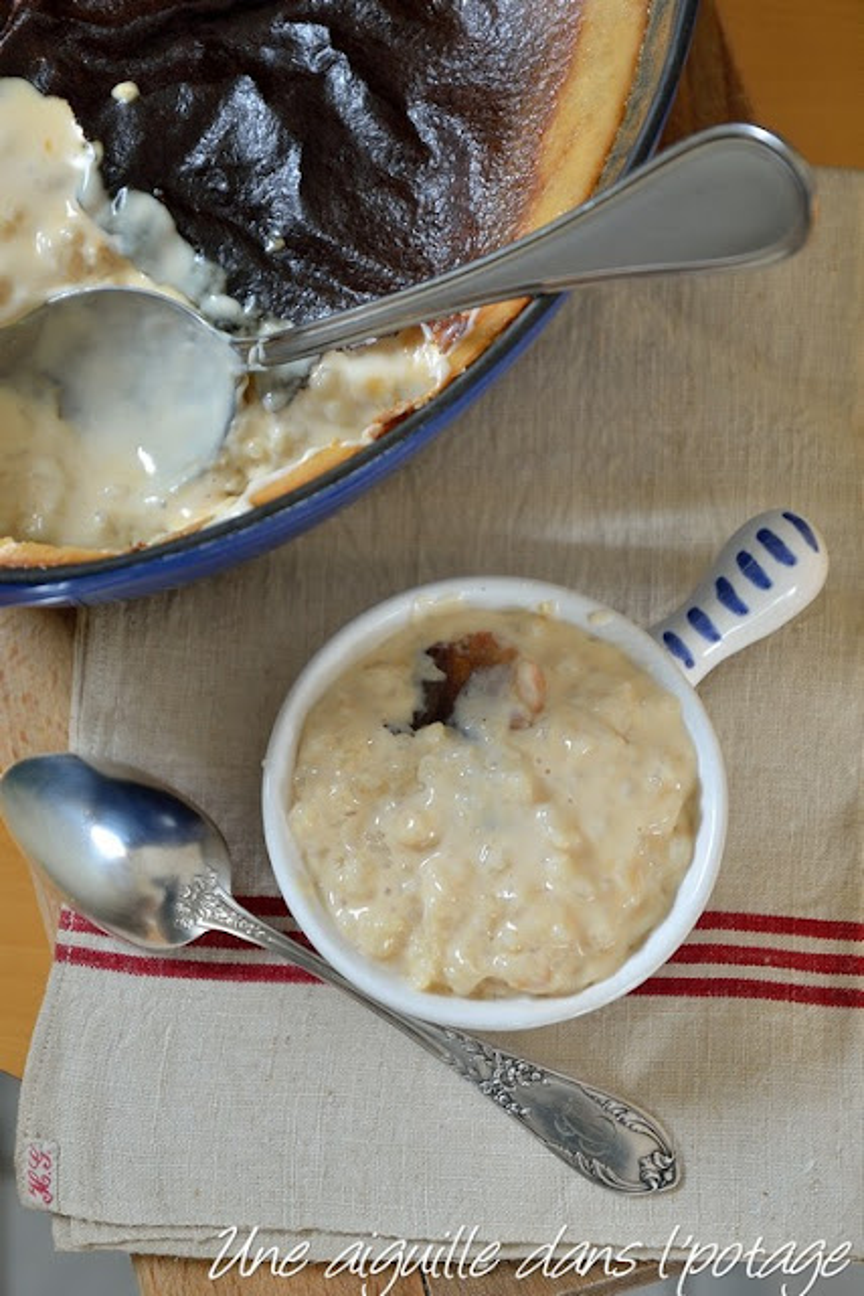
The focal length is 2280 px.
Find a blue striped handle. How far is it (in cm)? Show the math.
Pixel: (747, 592)
Opposite edges: (674, 659), (814, 527)
Apparent span = sqrt((814 - 674)**2 + (659 - 527)**2) = 192 px
True span ~ 4.7 cm
Depth = focal length * true span / apparent span = 2280 * 4.7 / 192 = 55.8 cm
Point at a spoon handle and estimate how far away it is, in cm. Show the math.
Pixel: (608, 237)
Opposite edges: (247, 359), (806, 173)
Apparent span = sqrt((806 - 247)**2 + (359 - 173)**2) = 589 px
True span ~ 12.6 cm
Depth = focal length * true span / apparent span = 2280 * 12.6 / 589 = 48.8 cm
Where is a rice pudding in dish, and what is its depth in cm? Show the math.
Pixel: (494, 802)
Opposite edges: (292, 778), (697, 831)
Apparent span = sqrt((697 - 292)**2 + (831 - 778)**2) = 408 px
True span ~ 9.7 cm
Depth = focal length * true span / apparent span = 2280 * 9.7 / 408 = 54.2 cm
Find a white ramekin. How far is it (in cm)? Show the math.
Pixel: (664, 653)
Opposite edges: (316, 944), (818, 535)
Apparent span = sqrt((818 - 316)**2 + (944 - 535)**2) = 648 px
True span ~ 15.8 cm
Depth = focal length * true span / apparent span = 2280 * 15.8 / 648 = 55.6 cm
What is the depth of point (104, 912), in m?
0.554
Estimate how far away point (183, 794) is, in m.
0.571
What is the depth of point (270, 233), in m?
0.567
